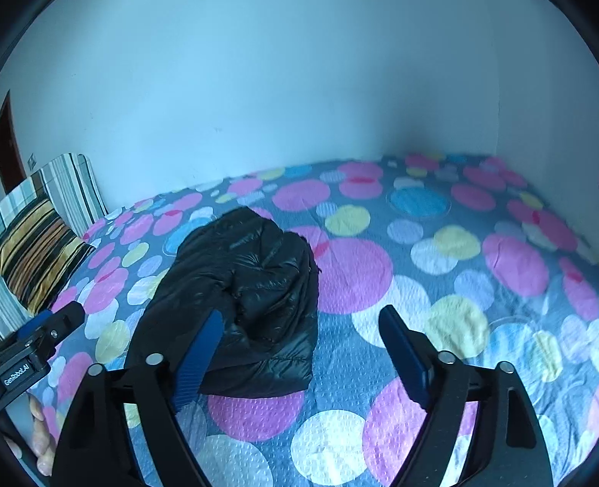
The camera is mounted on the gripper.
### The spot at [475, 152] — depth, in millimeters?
Around 695 mm.

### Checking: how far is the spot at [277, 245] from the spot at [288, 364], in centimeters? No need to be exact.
Around 14 cm.

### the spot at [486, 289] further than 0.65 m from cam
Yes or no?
No.

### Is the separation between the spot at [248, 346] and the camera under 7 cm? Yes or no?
No.

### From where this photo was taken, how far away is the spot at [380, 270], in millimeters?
Around 367 mm.

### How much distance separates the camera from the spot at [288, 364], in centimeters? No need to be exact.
Around 23 cm.

